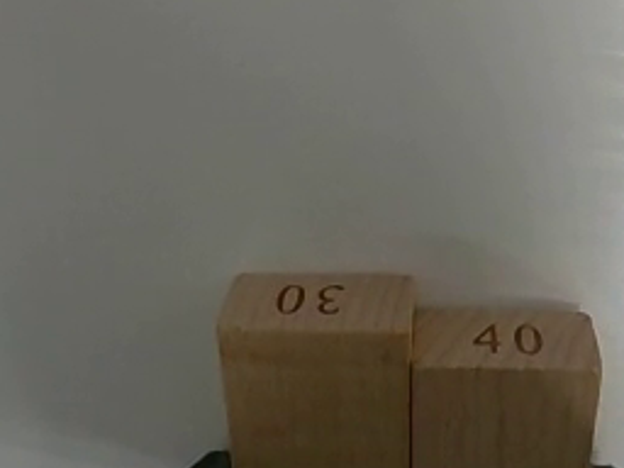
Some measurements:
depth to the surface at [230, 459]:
13.7 centimeters
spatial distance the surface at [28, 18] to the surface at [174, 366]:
5.0 centimeters
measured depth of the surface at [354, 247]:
12.7 centimeters
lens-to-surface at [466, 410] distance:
11.9 centimeters
